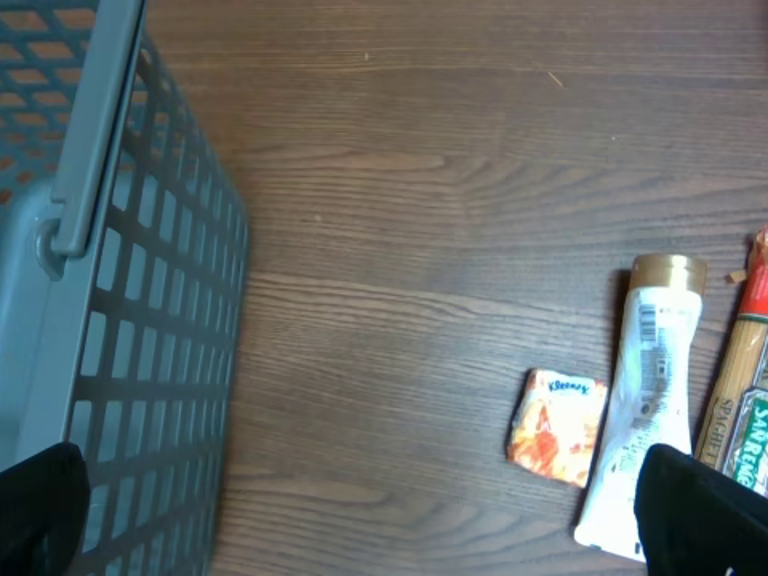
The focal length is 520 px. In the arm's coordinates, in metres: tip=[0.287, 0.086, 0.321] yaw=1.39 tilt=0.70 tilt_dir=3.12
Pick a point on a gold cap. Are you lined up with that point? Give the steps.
Gold cap: pixel (674, 271)
Where the gripper would land, going straight down: (408, 429)
Offset right in the image ~ 0.189 m
Offset up in the image ~ 0.110 m
Image right, in the arm's axes = (cos(yaw), sin(yaw)) = (cos(1.39), sin(1.39)) = (0.180, 0.984)
Image up, in the arm's axes = (-sin(yaw), cos(yaw)) = (-0.984, 0.180)
Move = offset right * image right + offset up * image up = 0.189 * (0.180, 0.984) + 0.110 * (-0.984, 0.180) = (-0.074, 0.206) m
Goal = tip + move = (0.287, 0.086) + (-0.074, 0.206) = (0.213, 0.292) m
Length of the move = sqrt((-0.074)**2 + 0.206**2) = 0.219 m
Lined up (within 0.02 m)? 0.219 >= 0.02, so no
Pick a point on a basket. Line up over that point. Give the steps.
Basket: pixel (44, 221)
Where the gripper would land, going straight down: (408, 429)
Offset right in the image ~ -0.296 m
Offset up in the image ~ 0.163 m
Image right, in the arm's axes = (cos(yaw), sin(yaw)) = (cos(1.39), sin(1.39)) = (0.180, 0.984)
Image up, in the arm's axes = (-sin(yaw), cos(yaw)) = (-0.984, 0.180)
Move = offset right * image right + offset up * image up = -0.296 * (0.180, 0.984) + 0.163 * (-0.984, 0.180) = (-0.214, -0.262) m
Goal = tip + move = (0.287, 0.086) + (-0.214, -0.262) = (0.073, -0.176) m
Length of the move = sqrt((-0.214)**2 + (-0.262)**2) = 0.338 m
Already lined up (within 0.02 m)? 0.338 >= 0.02, so no
